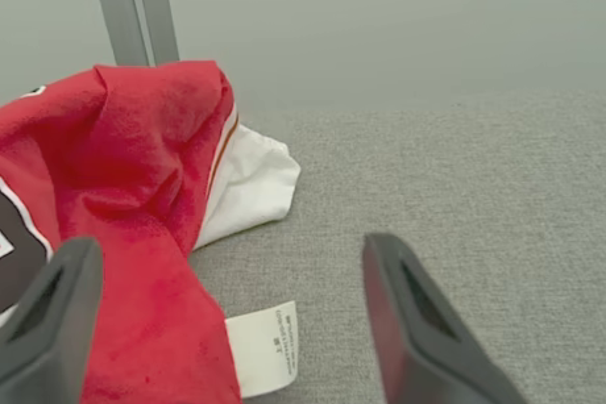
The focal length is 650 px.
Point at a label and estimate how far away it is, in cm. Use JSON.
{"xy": [264, 332], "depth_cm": 21.4}
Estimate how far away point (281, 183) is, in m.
0.332
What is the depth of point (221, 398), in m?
0.202
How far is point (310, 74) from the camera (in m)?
0.758
